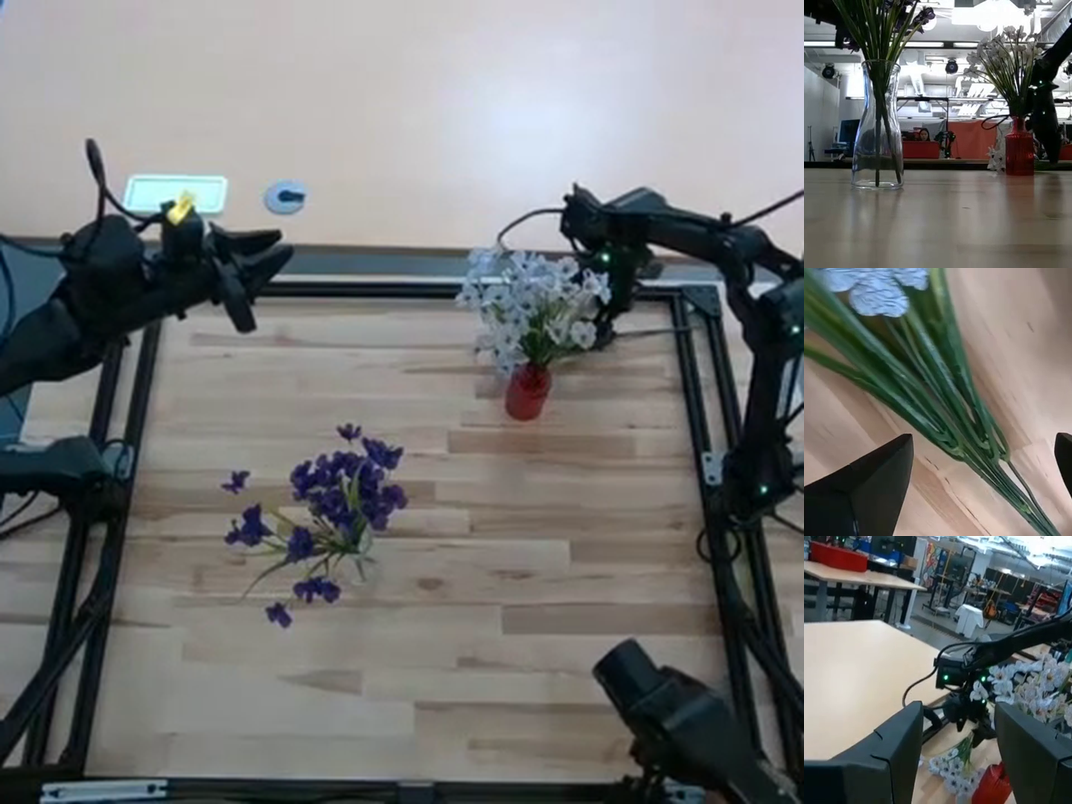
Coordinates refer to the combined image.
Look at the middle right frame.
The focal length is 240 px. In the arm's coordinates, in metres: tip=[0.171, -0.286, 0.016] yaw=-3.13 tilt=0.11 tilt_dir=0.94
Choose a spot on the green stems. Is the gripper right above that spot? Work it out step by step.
Green stems: pixel (945, 409)
Where the gripper would land: (986, 420)
Gap right in the image: about -0.022 m
Gap up in the image: about 0.006 m
Image right, in the arm's axes = (cos(yaw), sin(yaw)) = (cos(-3.13), sin(-3.13)) = (-1.000, -0.012)
Image up, in the arm's axes = (-sin(yaw), cos(yaw)) = (0.012, -1.000)
Move = gap right * image right + gap up * image up = -0.022 * (-1.000, -0.012) + 0.006 * (0.012, -1.000) = (0.022, -0.006) m
Target = tip + move = (0.171, -0.286) + (0.022, -0.006) = (0.193, -0.292) m
Length of the move = sqrt(0.022^2 + (-0.006)^2) = 0.023 m
Lined up (within 0.02 m)? 0.023 >= 0.02, so no
